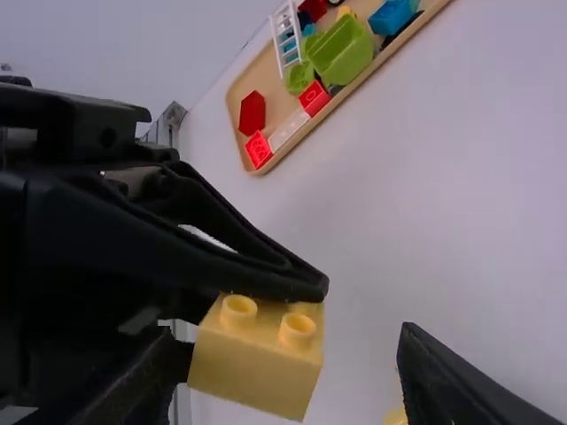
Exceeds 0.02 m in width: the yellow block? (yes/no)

Yes

